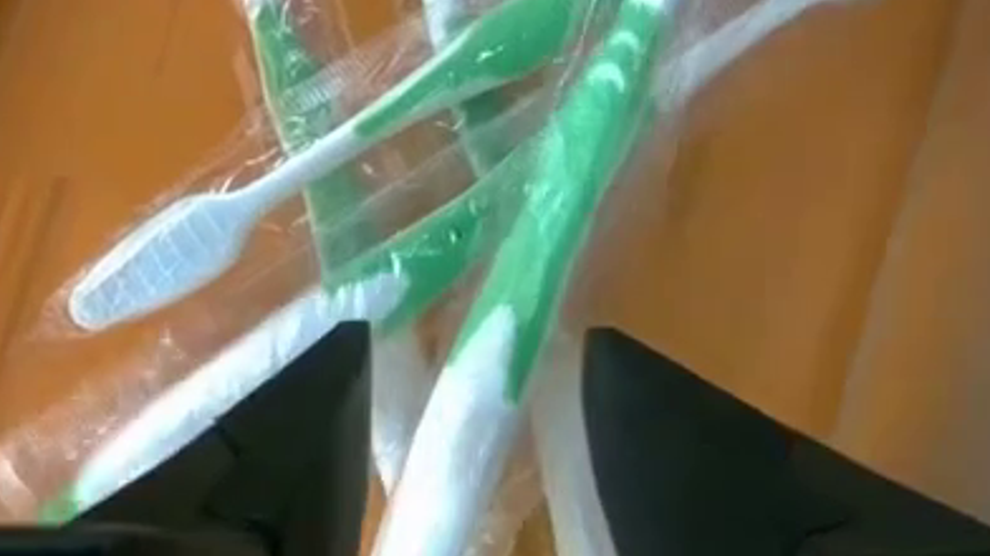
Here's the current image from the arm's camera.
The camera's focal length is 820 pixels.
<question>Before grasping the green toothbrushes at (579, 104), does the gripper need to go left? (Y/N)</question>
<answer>N</answer>
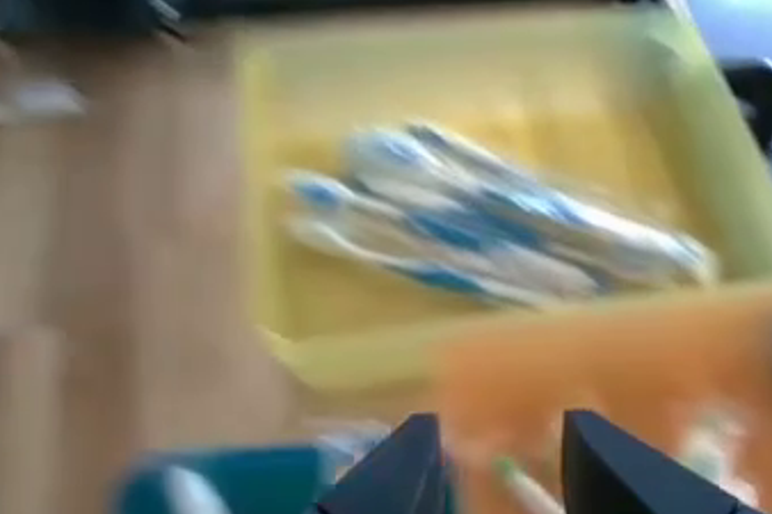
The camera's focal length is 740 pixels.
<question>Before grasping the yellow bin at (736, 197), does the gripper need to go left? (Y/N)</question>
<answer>N</answer>
